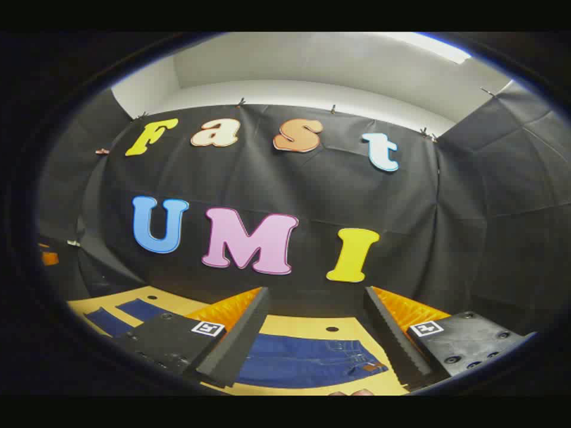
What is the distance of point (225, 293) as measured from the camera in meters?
0.669

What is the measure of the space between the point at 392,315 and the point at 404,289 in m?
0.793

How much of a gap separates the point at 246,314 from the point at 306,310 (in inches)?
26.97

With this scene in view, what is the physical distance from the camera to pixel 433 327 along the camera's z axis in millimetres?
45

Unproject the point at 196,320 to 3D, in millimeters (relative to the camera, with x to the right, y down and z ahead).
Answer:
(-57, 67, 75)

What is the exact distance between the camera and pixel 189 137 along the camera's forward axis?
65.4 cm

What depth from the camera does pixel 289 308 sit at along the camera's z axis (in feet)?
2.153

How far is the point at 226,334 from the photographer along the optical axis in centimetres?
6.9

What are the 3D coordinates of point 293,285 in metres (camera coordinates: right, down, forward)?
(0.023, 0.316, 0.656)

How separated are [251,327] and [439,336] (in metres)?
0.110

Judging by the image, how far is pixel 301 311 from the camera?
656mm

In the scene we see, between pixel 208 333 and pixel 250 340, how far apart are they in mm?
33

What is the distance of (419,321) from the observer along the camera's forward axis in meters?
0.060

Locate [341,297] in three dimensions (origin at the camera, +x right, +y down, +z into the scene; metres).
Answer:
(0.225, 0.397, 0.653)

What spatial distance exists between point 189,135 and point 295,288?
904mm

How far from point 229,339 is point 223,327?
1.0cm

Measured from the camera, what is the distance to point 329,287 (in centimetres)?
65.4

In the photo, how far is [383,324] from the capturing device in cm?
7.4
